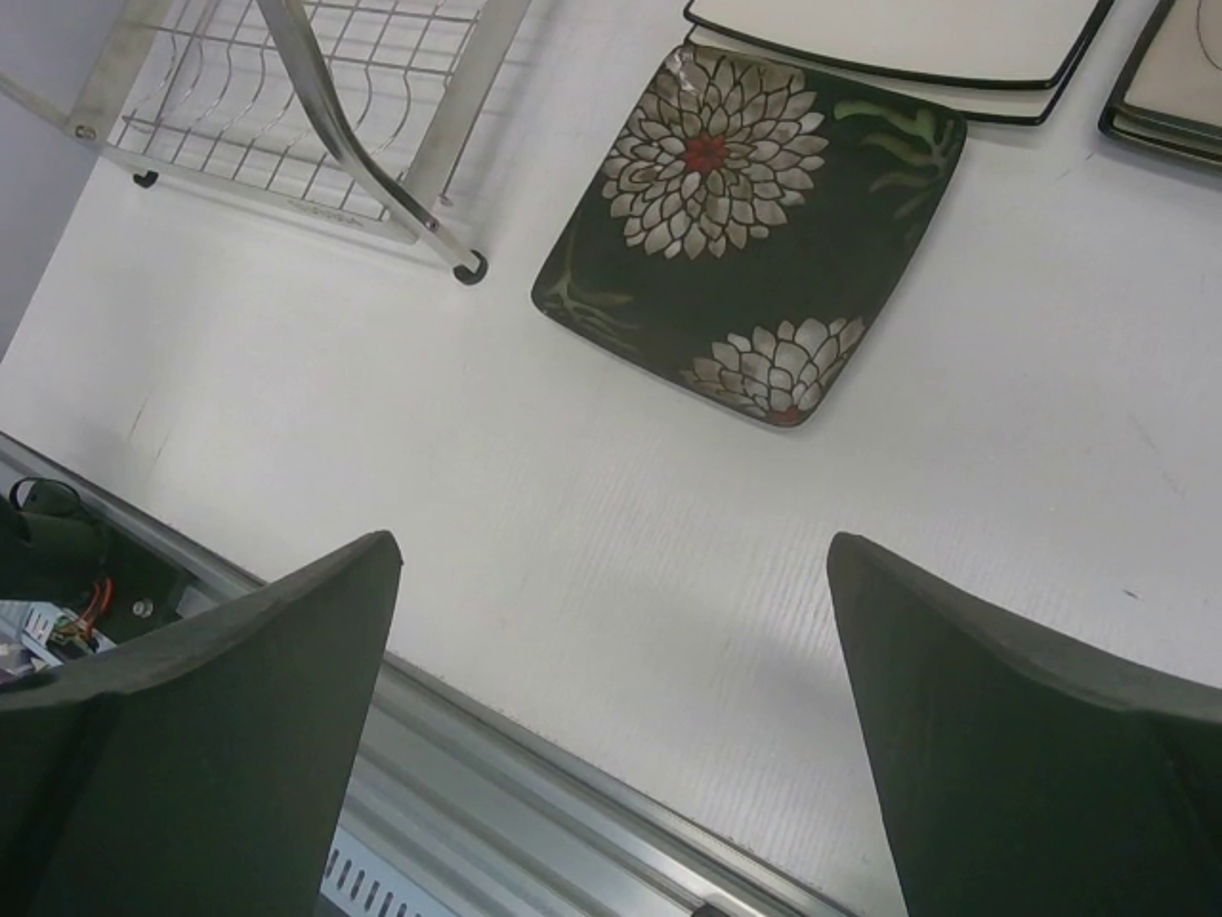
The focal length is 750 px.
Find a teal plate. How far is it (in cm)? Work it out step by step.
Location: (739, 239)
Opposite edges: (667, 376), (826, 76)
Apparent size = √((826 − 667)² + (376 − 76)²) = 340 px
True size ≈ 19.4 cm
Depth = focal length × true size / apparent size = 750 × 19.4 / 340 = 42.8 cm
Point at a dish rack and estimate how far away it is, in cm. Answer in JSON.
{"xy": [329, 109], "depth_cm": 36.2}
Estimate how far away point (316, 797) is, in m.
0.113
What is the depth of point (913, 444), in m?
0.378
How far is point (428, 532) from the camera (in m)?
0.474
